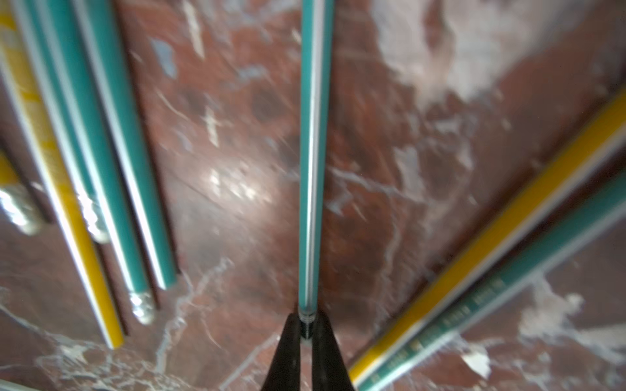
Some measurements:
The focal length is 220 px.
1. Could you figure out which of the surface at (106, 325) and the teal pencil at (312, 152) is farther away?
The surface at (106, 325).
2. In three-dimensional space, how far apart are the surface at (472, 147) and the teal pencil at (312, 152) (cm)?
Around 4.5 centimeters.
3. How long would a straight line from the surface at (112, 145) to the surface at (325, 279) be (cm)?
Around 8.7 centimeters.
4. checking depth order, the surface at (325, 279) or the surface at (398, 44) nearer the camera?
The surface at (398, 44).
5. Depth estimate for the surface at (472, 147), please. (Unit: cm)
Around 6.1 centimeters.
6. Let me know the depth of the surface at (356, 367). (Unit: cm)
Around 10.2 centimeters.
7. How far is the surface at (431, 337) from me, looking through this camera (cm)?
Around 8.6 centimeters.
